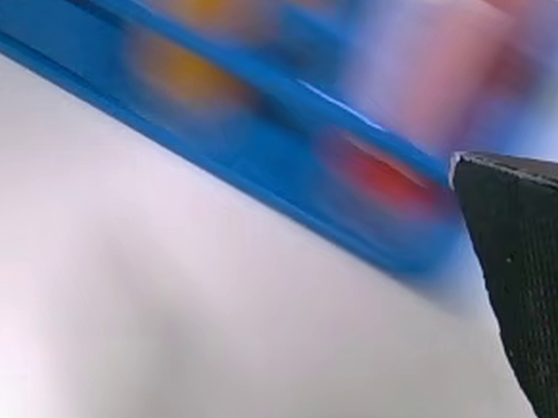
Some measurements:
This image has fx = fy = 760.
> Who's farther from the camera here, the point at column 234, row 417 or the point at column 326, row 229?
The point at column 326, row 229.
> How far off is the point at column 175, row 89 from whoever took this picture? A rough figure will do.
About 23 cm.
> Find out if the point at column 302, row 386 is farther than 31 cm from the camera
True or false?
False.
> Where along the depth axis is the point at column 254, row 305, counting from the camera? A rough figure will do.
About 21 cm.
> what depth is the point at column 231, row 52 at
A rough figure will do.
About 21 cm.
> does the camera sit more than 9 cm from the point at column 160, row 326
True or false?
True.
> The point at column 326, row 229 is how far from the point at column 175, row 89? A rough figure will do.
About 6 cm.
